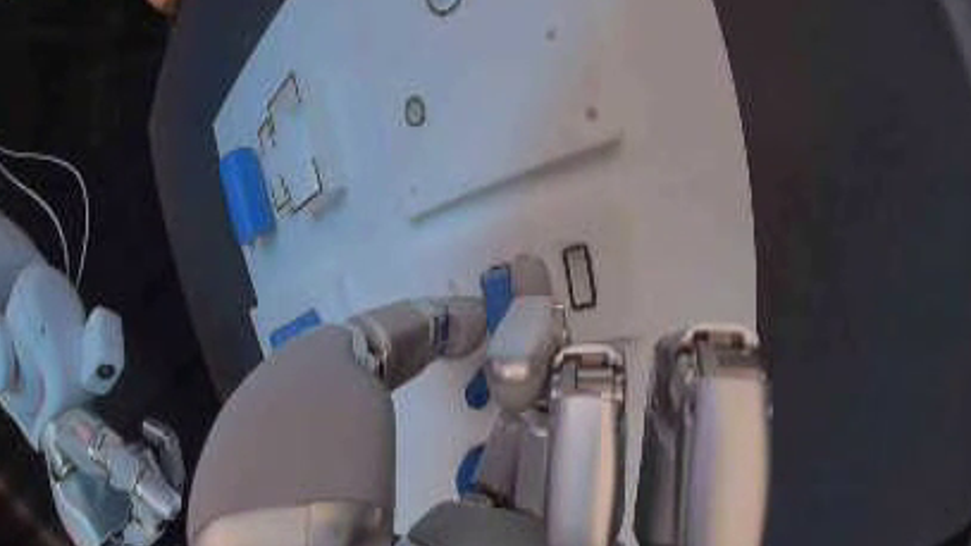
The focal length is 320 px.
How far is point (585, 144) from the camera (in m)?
0.116
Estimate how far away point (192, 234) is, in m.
0.371
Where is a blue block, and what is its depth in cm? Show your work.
Position in the image: (246, 199)
Endpoints: (234, 152), (257, 234)
Size in pixels = √((257 - 234)² + (234 - 152)²) = 85 px
Real size ≈ 5.8 cm
Depth = focal length × real size / size in pixels = 320 × 5.8 / 85 = 21.8 cm
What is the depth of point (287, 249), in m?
0.241
